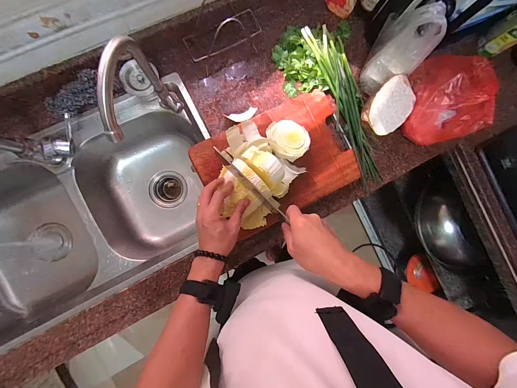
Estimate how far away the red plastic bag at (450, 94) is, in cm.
57.6
